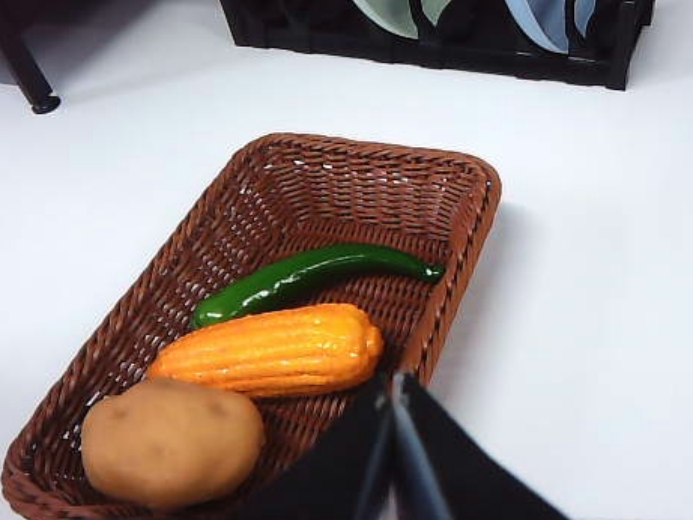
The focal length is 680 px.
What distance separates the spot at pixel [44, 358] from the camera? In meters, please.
0.481 m.
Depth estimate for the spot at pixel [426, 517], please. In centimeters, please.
9.2 cm.
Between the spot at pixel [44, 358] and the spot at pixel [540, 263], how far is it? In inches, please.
13.6 in.
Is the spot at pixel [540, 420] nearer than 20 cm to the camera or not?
No.
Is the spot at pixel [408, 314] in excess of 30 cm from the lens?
Yes.
